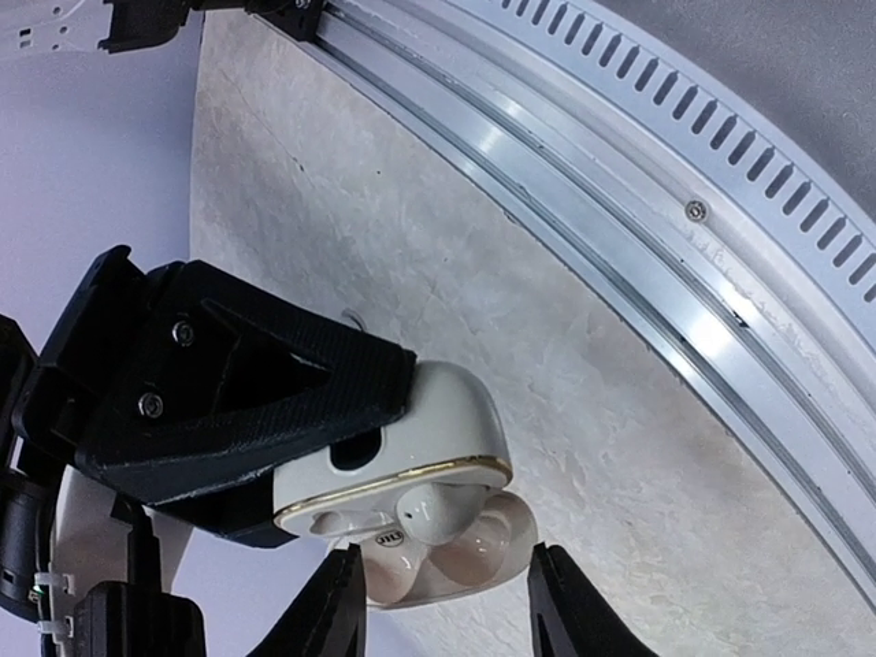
- Is the rounded white earbud near x=433, y=512's width under 0.03 metres? Answer yes or no.
- Yes
